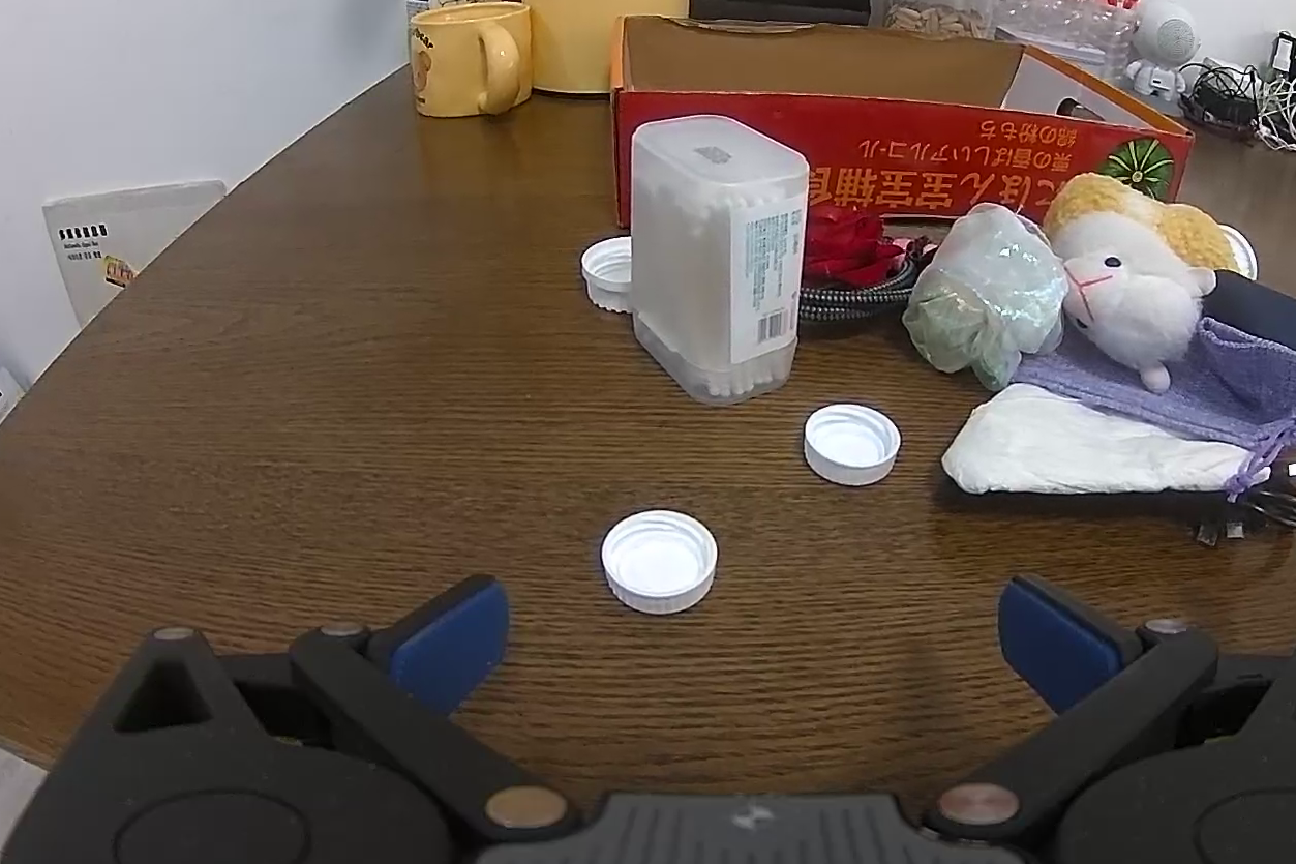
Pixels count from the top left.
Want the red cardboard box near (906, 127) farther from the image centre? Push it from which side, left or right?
Left.
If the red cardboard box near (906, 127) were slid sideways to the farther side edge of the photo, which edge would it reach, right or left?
Left.
